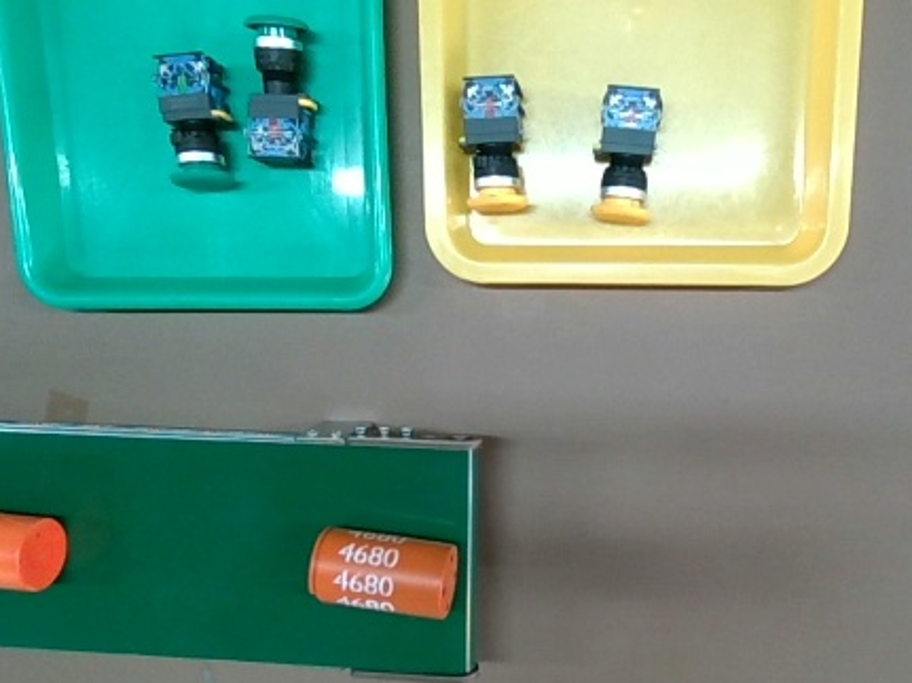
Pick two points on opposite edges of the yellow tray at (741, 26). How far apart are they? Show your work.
Actual size: about 26.4 cm
Edge pixels: (424, 109), (853, 109)
Size in pixels = 853 - 424 = 429 px
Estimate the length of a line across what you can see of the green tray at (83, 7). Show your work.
Actual size: about 25.0 cm
Edge pixels: (1, 121), (384, 121)
Size in pixels = 384 - 1 = 383 px
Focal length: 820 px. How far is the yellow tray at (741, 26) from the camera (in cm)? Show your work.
Distance from the camera = focal length * actual size / size in pixels = 820 * 26.4 / 429 = 50.5 cm
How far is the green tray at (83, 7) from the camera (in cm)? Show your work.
Distance from the camera = focal length * actual size / size in pixels = 820 * 25.0 / 383 = 53.5 cm
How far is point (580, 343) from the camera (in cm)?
55.6
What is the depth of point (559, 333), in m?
0.56
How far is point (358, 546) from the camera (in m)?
0.51
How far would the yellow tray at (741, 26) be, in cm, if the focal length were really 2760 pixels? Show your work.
Distance from the camera = focal length * actual size / size in pixels = 2760 * 26.4 / 429 = 169.8 cm
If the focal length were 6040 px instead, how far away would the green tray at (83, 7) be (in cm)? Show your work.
Distance from the camera = focal length * actual size / size in pixels = 6040 * 25.0 / 383 = 394.3 cm
